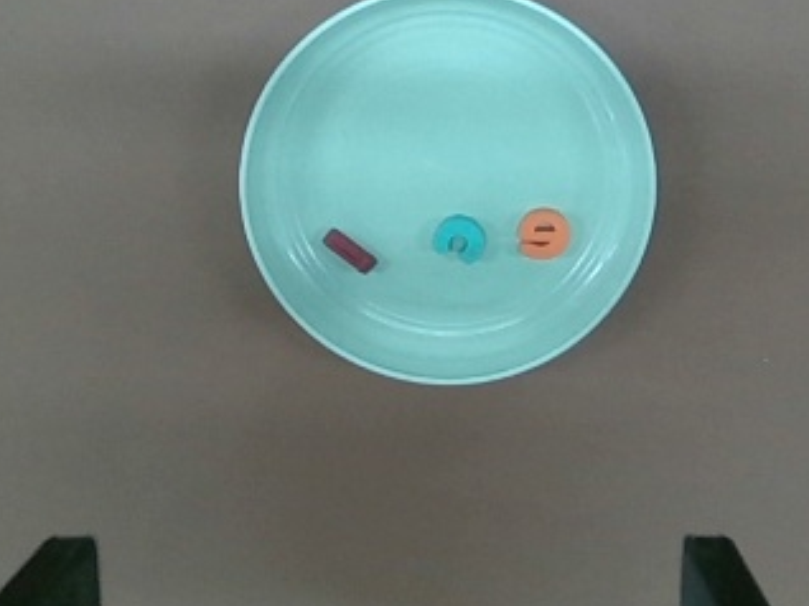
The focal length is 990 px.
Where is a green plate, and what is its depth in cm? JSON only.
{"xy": [433, 103], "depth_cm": 47.8}
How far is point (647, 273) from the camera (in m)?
0.506
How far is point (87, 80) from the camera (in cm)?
48.0
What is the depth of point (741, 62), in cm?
47.7
